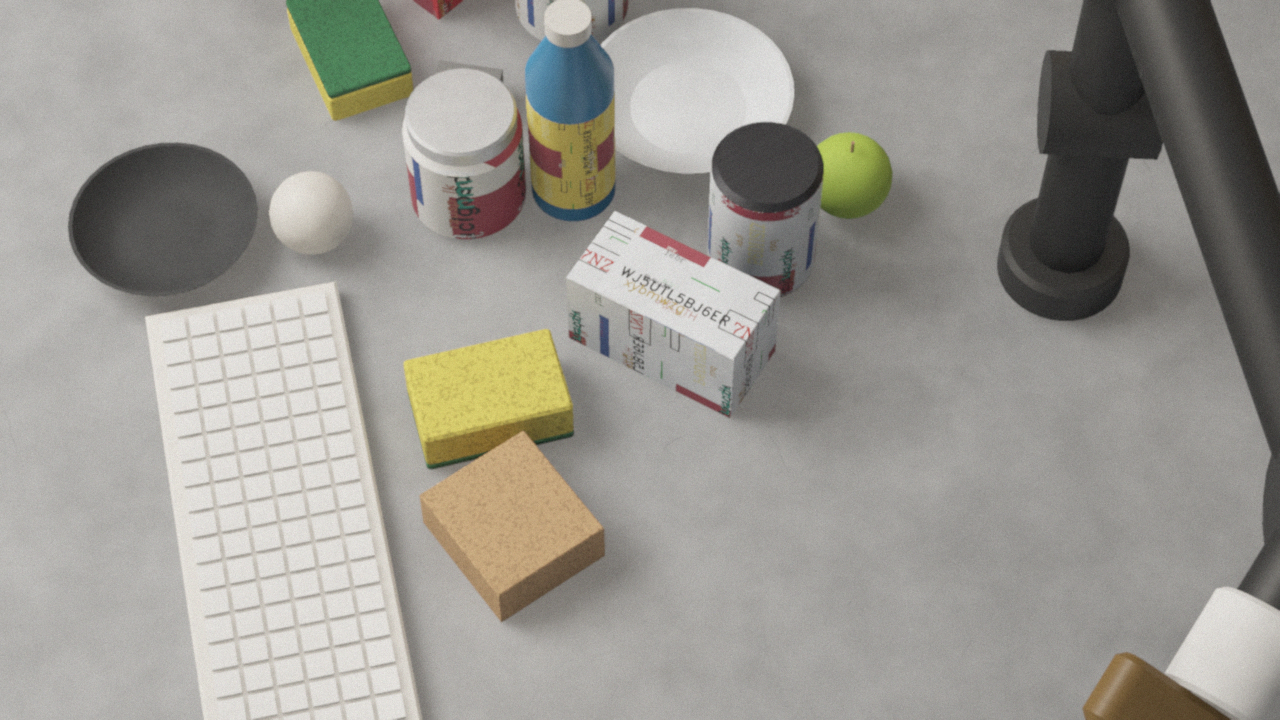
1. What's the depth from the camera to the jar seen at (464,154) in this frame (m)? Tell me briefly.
1.66 meters, roughly.
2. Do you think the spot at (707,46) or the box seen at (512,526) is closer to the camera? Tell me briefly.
It looks like the box seen at (512,526) is nearer.
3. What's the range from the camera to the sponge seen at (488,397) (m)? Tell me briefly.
The camera is 1.62 meters from the sponge seen at (488,397).
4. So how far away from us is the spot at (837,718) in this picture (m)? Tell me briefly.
The spot at (837,718) sits about 1.54 meters away.
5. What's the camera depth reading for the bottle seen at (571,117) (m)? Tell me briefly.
Close to 1.65 meters.
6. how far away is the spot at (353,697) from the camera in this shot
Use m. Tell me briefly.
Roughly 1.53 meters from the viewpoint.
